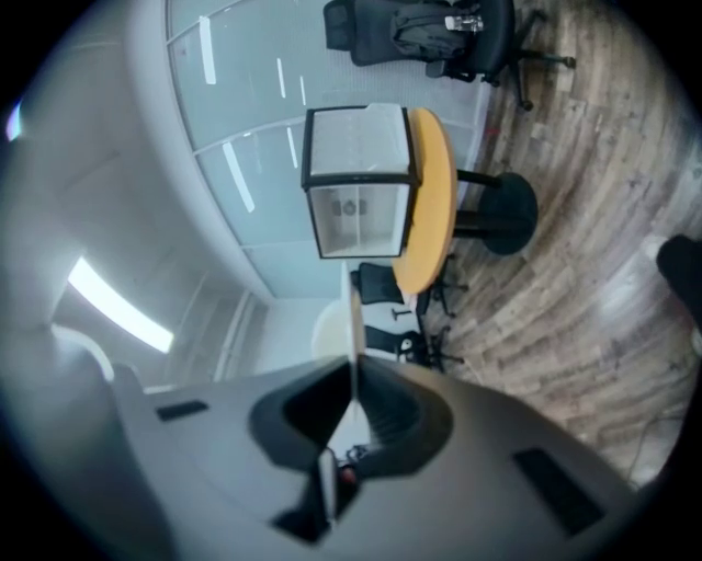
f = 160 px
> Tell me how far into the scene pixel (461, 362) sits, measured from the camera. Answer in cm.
Its depth is about 129.0 cm.
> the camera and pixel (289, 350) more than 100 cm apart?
Yes.
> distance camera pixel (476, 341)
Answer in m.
Pixel (476, 341) sits about 1.133 m away.
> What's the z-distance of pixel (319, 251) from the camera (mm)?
About 847 mm.
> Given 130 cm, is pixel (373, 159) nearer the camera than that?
Yes.
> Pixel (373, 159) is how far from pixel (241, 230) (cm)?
Straight line: 161.8 cm.
